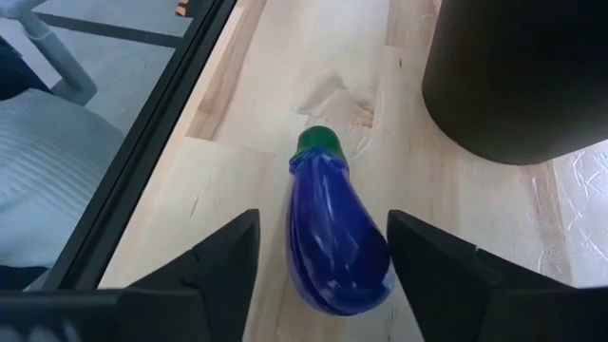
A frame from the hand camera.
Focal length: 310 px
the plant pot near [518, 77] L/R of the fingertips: Right.
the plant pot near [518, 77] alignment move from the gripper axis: Right: 0.062 m / up: 0.048 m.
